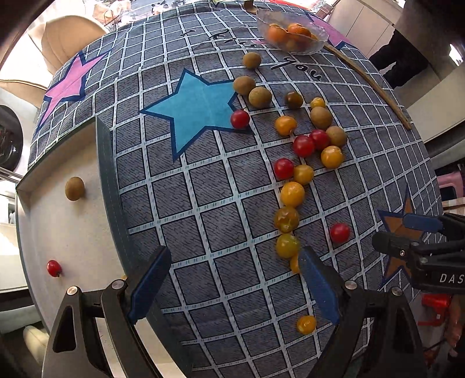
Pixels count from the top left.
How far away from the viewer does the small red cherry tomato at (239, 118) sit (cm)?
The small red cherry tomato at (239, 118) sits about 16.9cm away.
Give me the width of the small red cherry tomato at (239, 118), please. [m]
Something like 0.020m.
